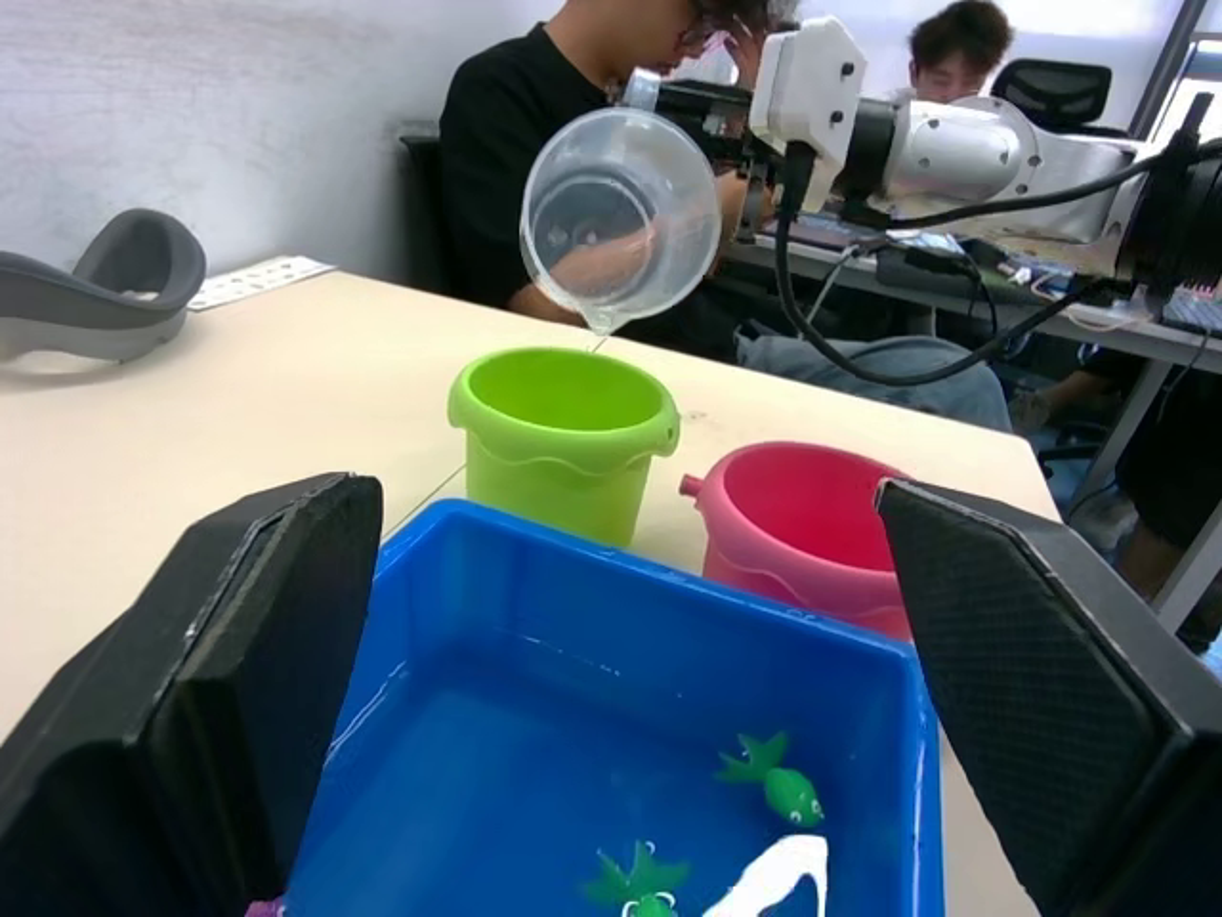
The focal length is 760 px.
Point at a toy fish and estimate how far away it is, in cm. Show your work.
Pixel: (642, 887)
Edge pixels: (601, 870), (673, 890)
Size in pixels = sqrt((673 - 601)^2 + (890 - 870)^2) = 75 px
Real size ≈ 2.4 cm
Depth = focal length * real size / size in pixels = 760 * 2.4 / 75 = 24.3 cm
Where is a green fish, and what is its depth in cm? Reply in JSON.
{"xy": [791, 797], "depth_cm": 27.5}
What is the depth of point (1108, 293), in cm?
36.8
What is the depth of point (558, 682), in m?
0.32
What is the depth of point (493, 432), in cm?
35.1
